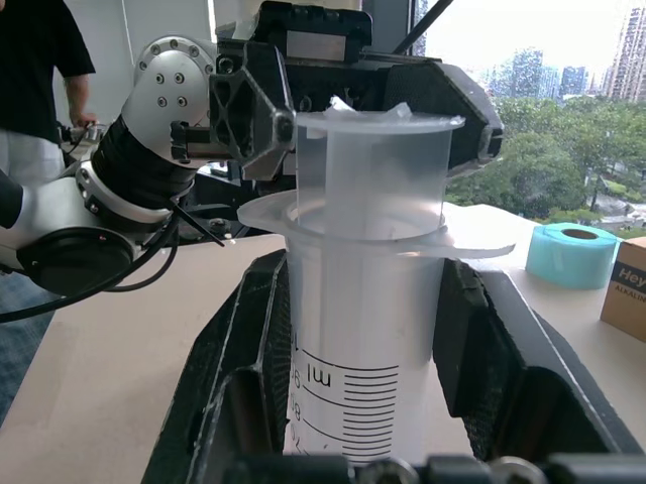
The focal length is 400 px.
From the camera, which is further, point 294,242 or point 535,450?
point 294,242

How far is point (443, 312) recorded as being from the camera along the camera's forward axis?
85 millimetres

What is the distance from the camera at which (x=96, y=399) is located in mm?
302

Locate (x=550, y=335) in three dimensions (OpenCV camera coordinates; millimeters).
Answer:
(38, 15, 63)

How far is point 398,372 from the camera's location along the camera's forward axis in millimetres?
85

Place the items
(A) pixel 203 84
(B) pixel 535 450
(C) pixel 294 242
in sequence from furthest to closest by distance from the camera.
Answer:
1. (A) pixel 203 84
2. (C) pixel 294 242
3. (B) pixel 535 450

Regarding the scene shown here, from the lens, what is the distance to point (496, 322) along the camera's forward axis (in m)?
0.065

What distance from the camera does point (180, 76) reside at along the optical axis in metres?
0.209

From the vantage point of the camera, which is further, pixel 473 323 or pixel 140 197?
pixel 140 197

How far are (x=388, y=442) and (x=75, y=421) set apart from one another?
28.3cm

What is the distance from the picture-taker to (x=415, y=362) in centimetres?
8.7

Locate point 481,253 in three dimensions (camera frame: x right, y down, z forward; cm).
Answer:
(3.0, 0.2, 7.1)

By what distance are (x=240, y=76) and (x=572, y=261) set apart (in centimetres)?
50.1

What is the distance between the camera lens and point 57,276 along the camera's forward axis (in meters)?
0.252

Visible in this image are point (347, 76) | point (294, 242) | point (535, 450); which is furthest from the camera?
point (347, 76)

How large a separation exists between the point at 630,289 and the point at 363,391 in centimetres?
40.5

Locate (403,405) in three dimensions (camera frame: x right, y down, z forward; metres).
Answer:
(0.020, 0.038, 0.090)

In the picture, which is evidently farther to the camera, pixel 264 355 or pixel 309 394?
pixel 309 394

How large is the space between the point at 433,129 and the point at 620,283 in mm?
418

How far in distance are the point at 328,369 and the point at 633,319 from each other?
0.420 metres

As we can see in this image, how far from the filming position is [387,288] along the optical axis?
3.09 inches

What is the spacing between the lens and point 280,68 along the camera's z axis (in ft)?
0.312

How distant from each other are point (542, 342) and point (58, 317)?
1.554ft
